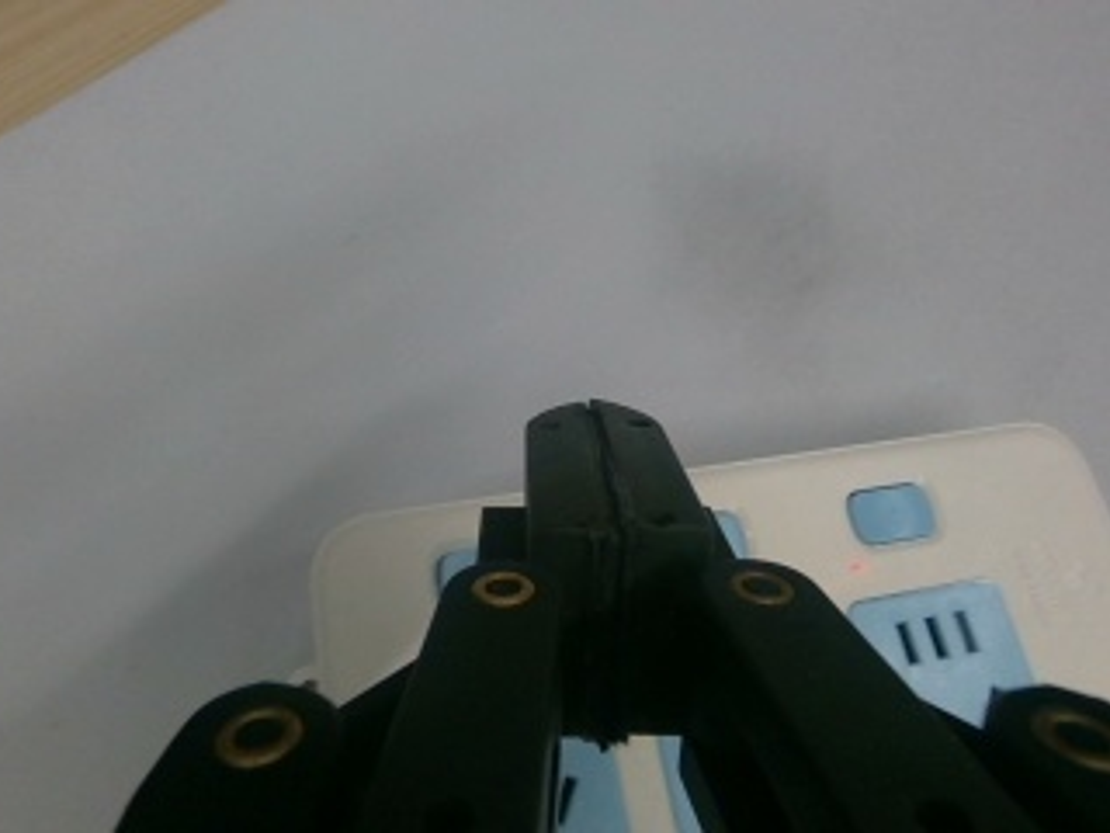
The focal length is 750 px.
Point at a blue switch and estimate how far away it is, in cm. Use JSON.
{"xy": [889, 511], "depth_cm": 15.2}
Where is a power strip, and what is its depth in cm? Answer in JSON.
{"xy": [959, 574], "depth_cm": 15.0}
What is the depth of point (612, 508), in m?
0.082
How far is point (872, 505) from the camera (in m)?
0.152
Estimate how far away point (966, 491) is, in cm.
15.6
